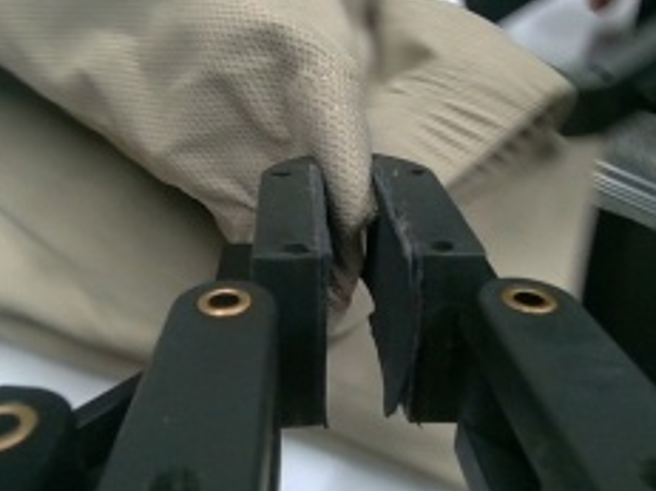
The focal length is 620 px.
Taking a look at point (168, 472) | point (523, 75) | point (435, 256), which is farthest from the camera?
point (523, 75)

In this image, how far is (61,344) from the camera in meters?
0.131

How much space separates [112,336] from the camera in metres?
0.127

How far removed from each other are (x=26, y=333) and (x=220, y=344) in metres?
0.089

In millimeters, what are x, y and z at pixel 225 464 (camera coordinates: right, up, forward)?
(-8, -17, 49)

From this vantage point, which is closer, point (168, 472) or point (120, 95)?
point (168, 472)

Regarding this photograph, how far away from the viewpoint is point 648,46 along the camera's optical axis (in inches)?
6.47

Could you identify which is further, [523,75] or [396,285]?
[523,75]

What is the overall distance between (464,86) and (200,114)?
6.1cm

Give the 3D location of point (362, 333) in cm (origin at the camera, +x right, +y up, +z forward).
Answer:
(0.8, -2.1, 14.8)

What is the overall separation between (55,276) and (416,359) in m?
0.088

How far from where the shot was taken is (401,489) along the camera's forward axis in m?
0.130

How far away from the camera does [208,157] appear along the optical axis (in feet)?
0.392

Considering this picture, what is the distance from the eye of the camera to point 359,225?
10.4 centimetres

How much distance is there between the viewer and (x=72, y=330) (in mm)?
127

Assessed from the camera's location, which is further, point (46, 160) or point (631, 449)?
point (46, 160)

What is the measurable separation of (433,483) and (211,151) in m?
0.084

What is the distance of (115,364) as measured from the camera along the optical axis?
0.130 m

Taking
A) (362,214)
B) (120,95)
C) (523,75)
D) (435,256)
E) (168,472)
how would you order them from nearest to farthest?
(168,472) < (435,256) < (362,214) < (120,95) < (523,75)

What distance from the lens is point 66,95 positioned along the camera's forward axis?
0.435 feet

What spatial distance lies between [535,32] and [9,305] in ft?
0.723

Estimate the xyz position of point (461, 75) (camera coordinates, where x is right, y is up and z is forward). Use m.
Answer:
(0.030, 0.039, 0.142)
